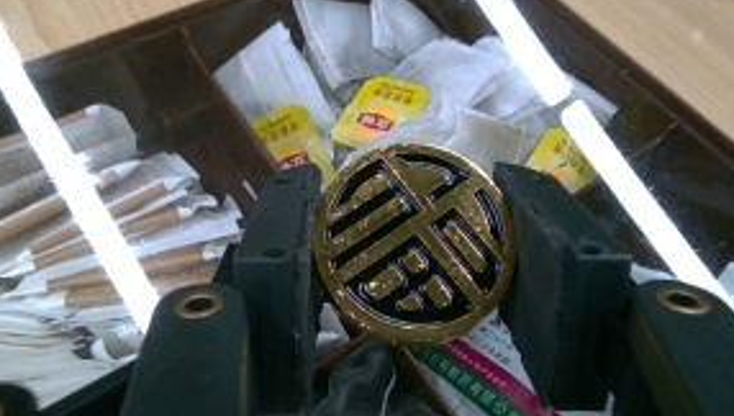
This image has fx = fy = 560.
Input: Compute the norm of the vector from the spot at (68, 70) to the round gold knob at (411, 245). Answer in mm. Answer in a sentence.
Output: The round gold knob at (411, 245) lies at a distance from the spot at (68, 70) of about 143 mm.
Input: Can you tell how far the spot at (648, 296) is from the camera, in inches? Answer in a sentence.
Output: From the lens, the spot at (648, 296) is about 2.8 in away.
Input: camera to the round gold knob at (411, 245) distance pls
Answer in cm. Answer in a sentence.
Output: The round gold knob at (411, 245) sits 9.1 cm from the camera.
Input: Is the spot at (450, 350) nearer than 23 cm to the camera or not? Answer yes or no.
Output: Yes
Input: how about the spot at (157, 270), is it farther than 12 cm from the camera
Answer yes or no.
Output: Yes
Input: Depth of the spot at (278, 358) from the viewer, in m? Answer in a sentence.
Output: The distance from the camera to the spot at (278, 358) is 0.075 m.
